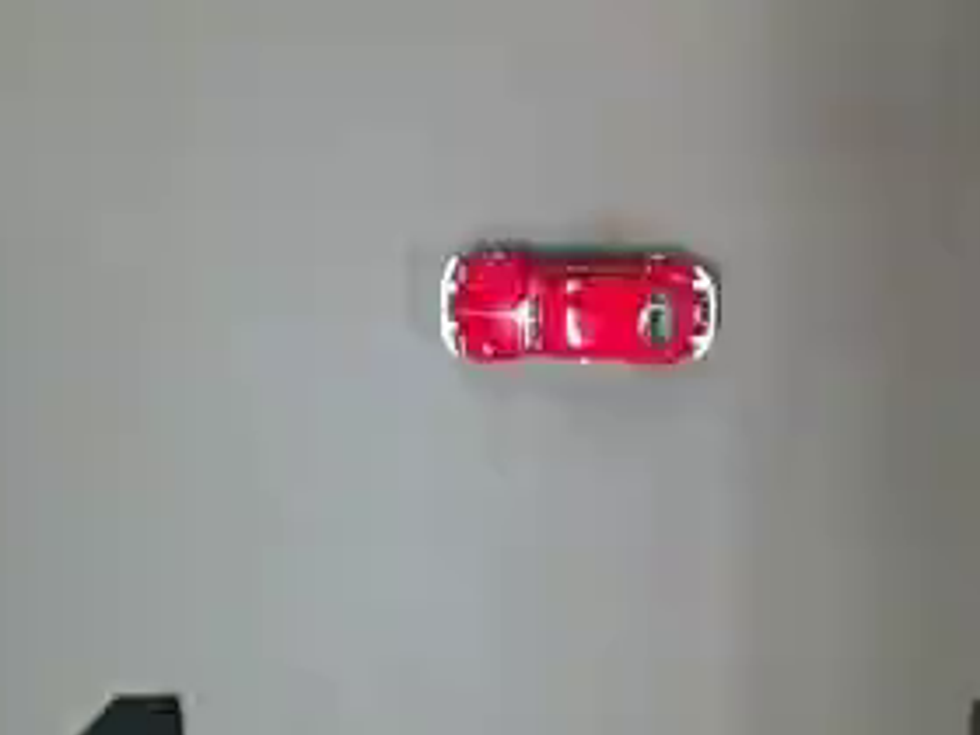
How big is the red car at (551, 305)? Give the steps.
Real span ≈ 11.6 cm
Edge pixels: (442, 303), (715, 309)
Span in pixels = √((715 − 442)² + (309 − 303)²) = 273 px
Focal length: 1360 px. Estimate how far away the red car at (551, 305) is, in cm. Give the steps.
Depth = focal length × real span / span in pixels = 1360 × 11.6 / 273 = 57.8 cm
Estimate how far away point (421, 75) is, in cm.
58.0
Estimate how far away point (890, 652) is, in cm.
61.3
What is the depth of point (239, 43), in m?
0.578
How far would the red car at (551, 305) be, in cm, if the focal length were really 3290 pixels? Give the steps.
Depth = focal length × real span / span in pixels = 3290 × 11.6 / 273 = 139.8 cm
